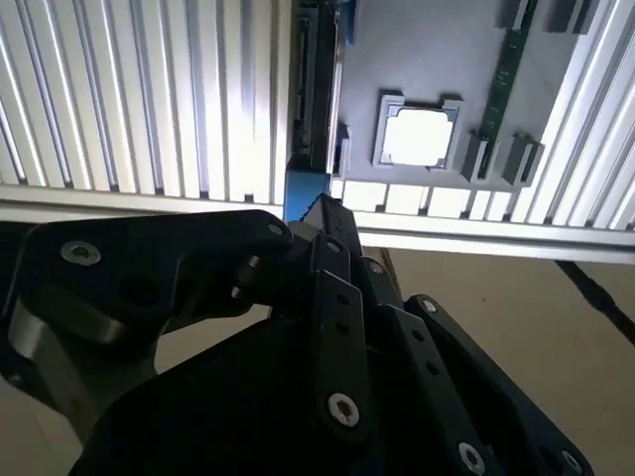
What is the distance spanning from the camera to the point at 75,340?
0.06m

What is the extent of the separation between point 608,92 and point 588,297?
1.766ft

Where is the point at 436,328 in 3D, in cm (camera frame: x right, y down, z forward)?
(3.3, 2.6, 10.9)

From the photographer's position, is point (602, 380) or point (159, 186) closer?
point (159, 186)

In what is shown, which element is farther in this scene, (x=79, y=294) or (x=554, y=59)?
(x=554, y=59)

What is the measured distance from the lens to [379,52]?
284 mm

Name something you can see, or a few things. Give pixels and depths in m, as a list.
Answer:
- disk (316, 95): 0.159 m

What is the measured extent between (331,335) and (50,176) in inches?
14.37

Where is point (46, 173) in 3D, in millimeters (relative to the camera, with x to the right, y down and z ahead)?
(-239, -56, 345)

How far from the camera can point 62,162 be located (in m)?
0.34

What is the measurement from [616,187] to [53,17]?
0.47 meters

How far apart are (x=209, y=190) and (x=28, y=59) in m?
0.17

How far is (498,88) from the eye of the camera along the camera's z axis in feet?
0.94

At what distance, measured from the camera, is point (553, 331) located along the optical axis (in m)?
1.43

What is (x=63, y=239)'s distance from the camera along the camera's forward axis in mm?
74

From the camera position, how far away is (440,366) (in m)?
0.09

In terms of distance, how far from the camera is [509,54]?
0.28 meters
